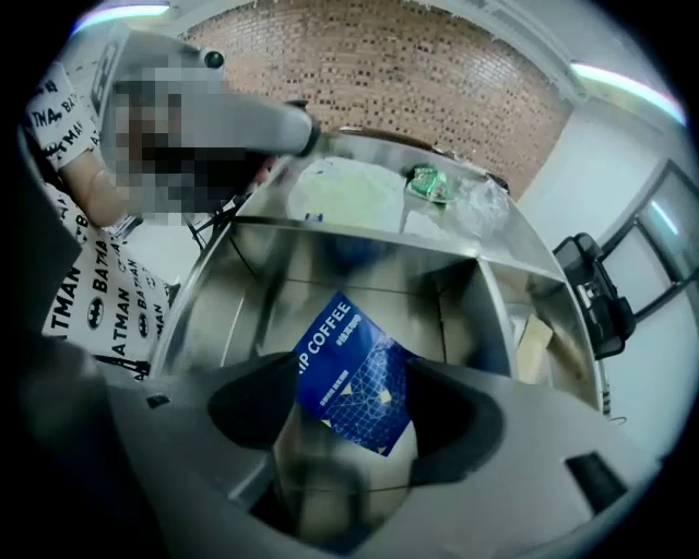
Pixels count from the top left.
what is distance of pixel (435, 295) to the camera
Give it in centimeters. The camera is 18.4 cm from pixel (435, 295).
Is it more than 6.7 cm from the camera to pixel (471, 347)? yes
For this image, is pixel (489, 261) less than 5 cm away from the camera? no
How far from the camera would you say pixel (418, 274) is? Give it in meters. Pixel (418, 274) sits about 0.155 m away.
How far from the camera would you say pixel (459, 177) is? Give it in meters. Around 0.324 m.
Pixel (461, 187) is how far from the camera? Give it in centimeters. Approximately 31.4 cm.
